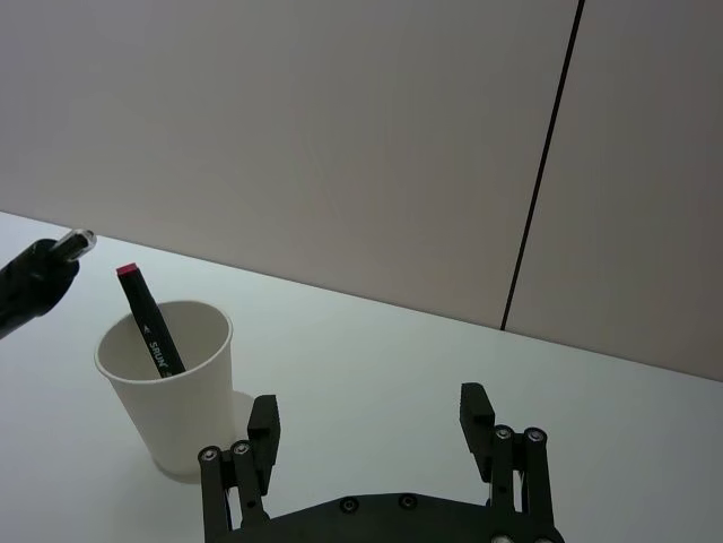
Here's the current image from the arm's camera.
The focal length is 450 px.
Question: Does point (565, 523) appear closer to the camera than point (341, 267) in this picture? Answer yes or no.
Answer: yes

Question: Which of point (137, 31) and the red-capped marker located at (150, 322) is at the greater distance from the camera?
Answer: point (137, 31)

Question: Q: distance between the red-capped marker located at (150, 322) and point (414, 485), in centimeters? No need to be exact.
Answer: roughly 23cm

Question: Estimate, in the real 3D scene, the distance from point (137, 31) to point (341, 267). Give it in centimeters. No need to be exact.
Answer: roughly 34cm

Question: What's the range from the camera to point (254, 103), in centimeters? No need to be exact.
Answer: roughly 46cm

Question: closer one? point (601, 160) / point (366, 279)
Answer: point (601, 160)

